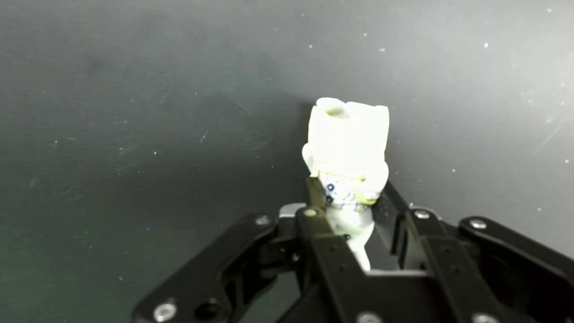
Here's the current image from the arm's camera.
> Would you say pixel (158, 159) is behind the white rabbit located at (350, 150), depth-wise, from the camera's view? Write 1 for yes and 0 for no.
1
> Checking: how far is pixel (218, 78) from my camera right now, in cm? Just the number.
17
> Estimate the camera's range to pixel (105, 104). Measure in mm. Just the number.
176
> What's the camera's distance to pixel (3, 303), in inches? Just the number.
8
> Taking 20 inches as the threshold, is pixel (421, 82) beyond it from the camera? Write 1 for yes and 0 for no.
0
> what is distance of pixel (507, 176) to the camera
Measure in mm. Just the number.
193
